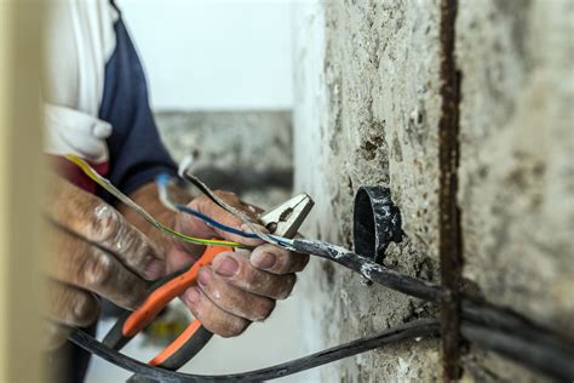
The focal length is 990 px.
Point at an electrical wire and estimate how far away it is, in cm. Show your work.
Position in the image: (141, 210)
Edges: (65, 156), (247, 246)
Apparent span = sqrt((247 - 65)^2 + (246 - 156)^2) = 203 px
True span ≈ 13.4 cm
Depth = focal length * true span / apparent span = 990 * 13.4 / 203 = 65.3 cm
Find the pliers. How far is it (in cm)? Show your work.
Position in the image: (188, 279)
Edges: (115, 349), (306, 194)
Apparent span = sqrt((306 - 115)^2 + (349 - 194)^2) = 246 px
True span ≈ 19.0 cm
Depth = focal length * true span / apparent span = 990 * 19.0 / 246 = 76.5 cm
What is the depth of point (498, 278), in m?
0.527
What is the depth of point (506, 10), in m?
0.509
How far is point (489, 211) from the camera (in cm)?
52.9
